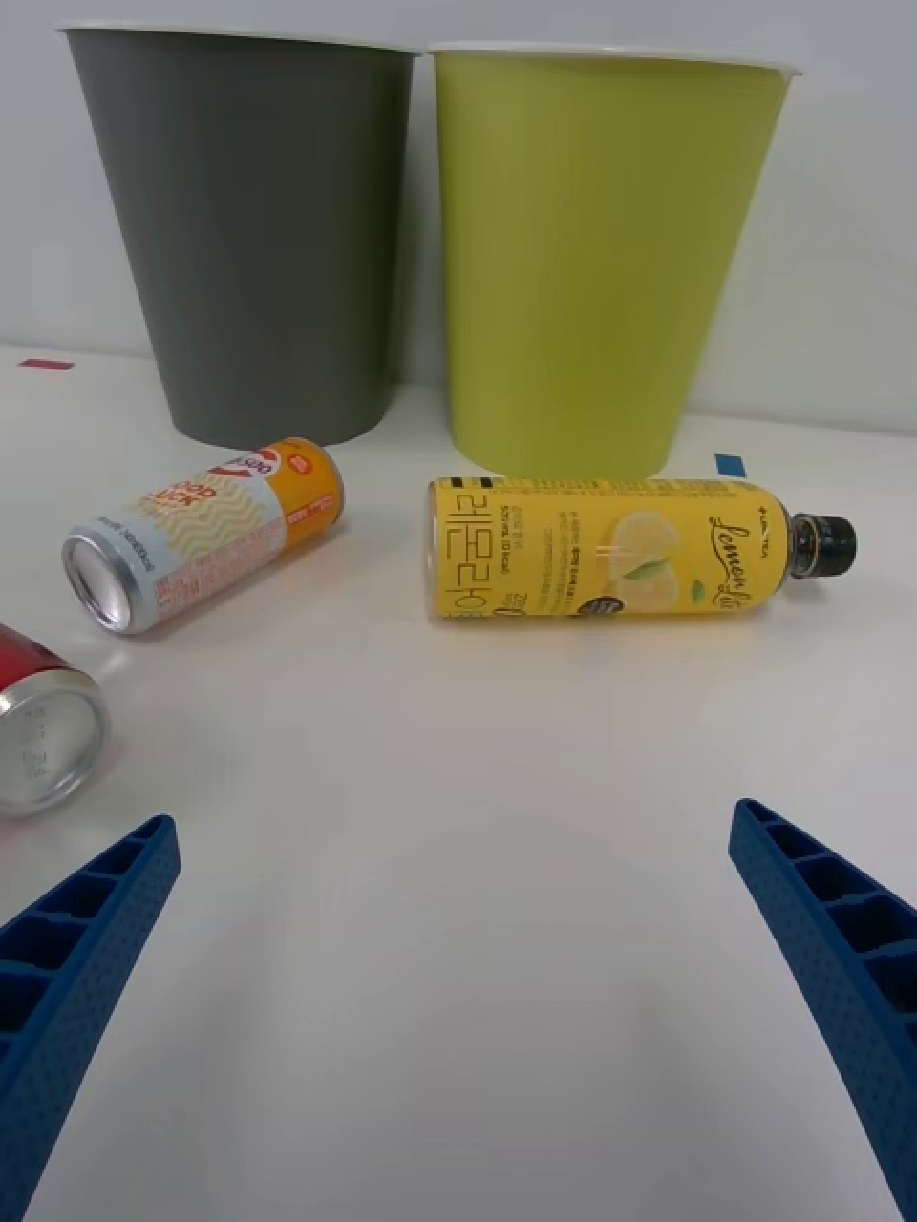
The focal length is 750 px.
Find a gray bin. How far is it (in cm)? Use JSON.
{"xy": [247, 251], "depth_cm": 42.9}
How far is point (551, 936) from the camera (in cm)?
22.6
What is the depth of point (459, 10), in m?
0.491
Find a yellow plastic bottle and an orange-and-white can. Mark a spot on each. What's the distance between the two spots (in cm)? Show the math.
Yellow plastic bottle: pixel (612, 548), depth ≈ 32.6 cm
Orange-and-white can: pixel (201, 533), depth ≈ 33.0 cm
Gap across the image ≈ 18.0 cm
Depth gap = 33.0 − 32.6 = 0.4 cm
Distance = √(gap across the image² + depth gap²) = √(18.0² + 0.4²) = 18.0 cm
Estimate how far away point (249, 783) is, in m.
0.269
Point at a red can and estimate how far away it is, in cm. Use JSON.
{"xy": [41, 726], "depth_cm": 23.8}
